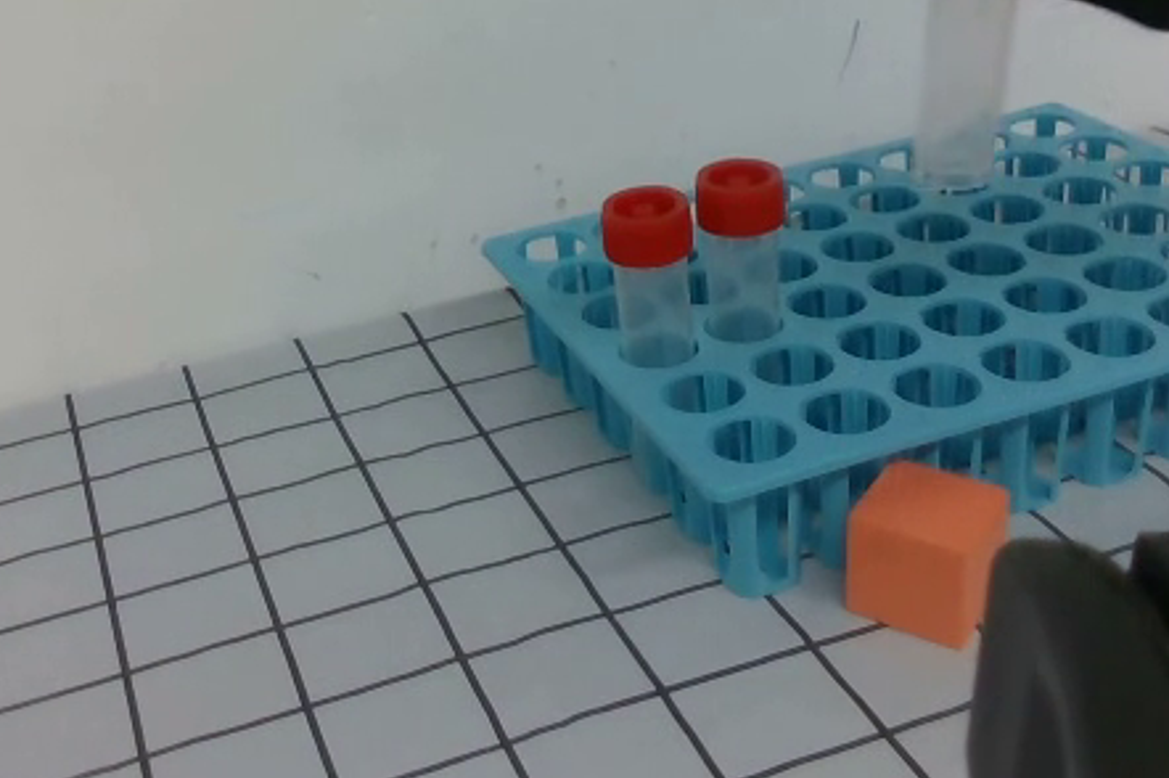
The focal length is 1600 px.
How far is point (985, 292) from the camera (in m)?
0.562
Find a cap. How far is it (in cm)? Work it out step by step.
Location: (649, 218)
Opposite edges: (604, 226), (691, 226)
Size in pixels = 691 - 604 = 87 px
Real size ≈ 2.8 cm
Depth = focal length · real size / size in pixels = 1600 · 2.8 / 87 = 51.5 cm
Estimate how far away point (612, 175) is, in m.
0.721
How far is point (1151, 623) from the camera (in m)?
0.098
